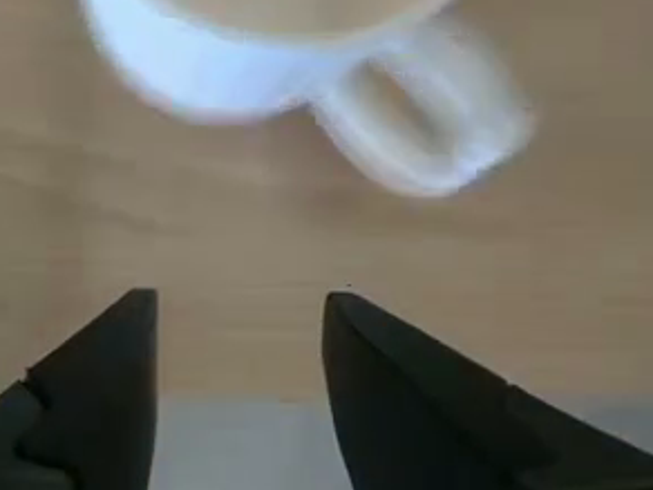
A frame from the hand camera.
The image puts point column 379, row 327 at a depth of 9.6 cm.
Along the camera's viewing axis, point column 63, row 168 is 19.8 cm out.
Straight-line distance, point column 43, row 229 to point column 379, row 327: 13.3 cm.
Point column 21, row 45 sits 19.4 cm from the camera.
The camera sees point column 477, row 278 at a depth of 23.2 cm.
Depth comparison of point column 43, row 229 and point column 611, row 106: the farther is point column 611, row 106.
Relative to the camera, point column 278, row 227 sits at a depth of 21.5 cm.
